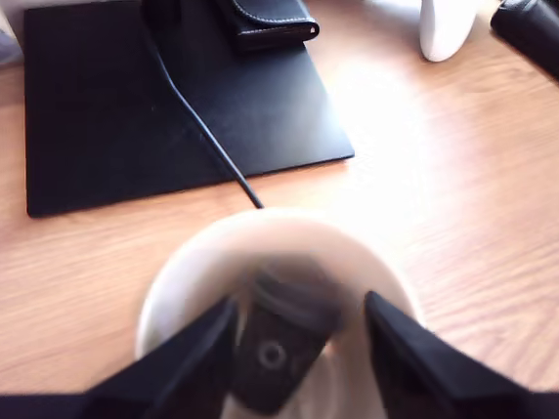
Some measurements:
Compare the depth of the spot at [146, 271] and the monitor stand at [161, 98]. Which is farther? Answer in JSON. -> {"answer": "monitor stand at [161, 98]"}
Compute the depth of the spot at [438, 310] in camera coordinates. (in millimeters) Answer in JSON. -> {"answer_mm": 219}
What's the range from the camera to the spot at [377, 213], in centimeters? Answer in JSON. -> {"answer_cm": 24.9}
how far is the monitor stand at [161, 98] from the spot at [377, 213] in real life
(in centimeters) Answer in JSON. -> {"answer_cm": 14.8}
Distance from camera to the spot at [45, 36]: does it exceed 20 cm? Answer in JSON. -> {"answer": true}
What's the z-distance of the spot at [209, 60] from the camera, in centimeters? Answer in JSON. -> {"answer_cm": 29.6}
